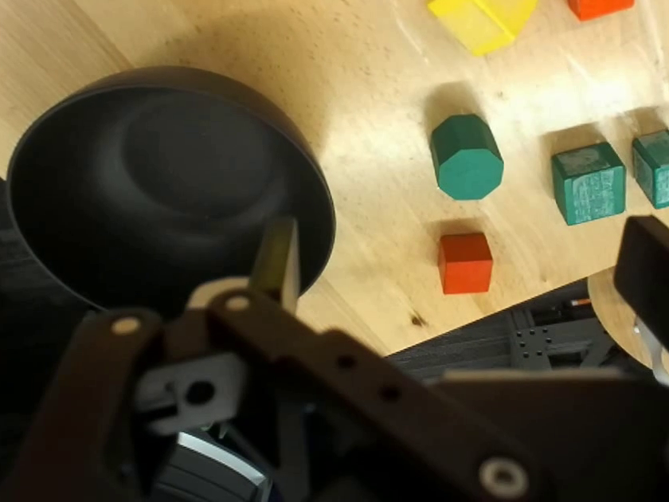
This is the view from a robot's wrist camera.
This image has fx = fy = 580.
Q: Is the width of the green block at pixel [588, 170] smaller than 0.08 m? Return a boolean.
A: true
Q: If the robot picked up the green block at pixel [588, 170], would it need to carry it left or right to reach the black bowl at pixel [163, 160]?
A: left
